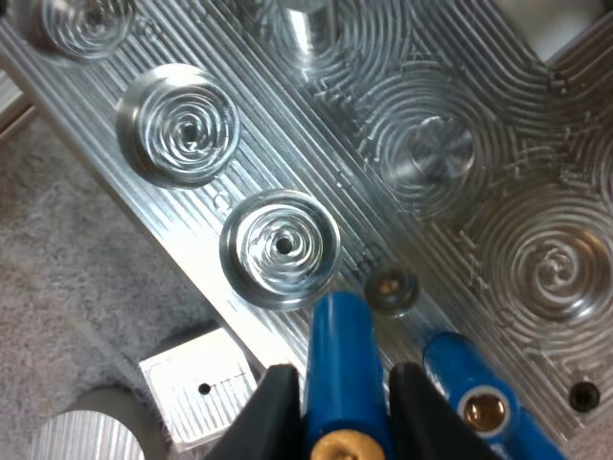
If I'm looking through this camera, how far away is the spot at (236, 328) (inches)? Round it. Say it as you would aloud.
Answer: eight inches
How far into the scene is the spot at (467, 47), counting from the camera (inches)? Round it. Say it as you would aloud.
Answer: seven inches
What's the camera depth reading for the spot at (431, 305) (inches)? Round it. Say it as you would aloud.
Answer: eight inches
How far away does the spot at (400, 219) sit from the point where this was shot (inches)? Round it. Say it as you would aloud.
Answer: eight inches
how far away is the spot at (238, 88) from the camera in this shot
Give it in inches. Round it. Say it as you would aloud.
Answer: seven inches
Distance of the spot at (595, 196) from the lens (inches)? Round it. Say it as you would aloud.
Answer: seven inches
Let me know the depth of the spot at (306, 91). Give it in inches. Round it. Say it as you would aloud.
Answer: seven inches
